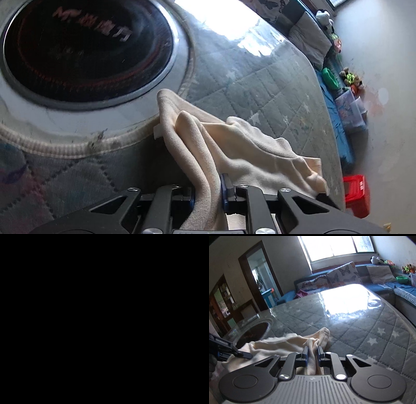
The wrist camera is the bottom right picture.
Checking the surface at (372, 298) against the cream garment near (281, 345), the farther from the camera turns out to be the surface at (372, 298).
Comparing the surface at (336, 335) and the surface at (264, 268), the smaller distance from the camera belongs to the surface at (336, 335).
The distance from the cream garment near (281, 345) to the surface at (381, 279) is 2.02 meters.
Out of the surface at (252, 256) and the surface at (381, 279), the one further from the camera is the surface at (252, 256).
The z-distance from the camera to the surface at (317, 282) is 1.68 meters.
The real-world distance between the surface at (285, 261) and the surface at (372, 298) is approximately 2.01 meters.
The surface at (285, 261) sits 1.67 meters from the camera.
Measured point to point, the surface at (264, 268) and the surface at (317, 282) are 3.05 meters apart.
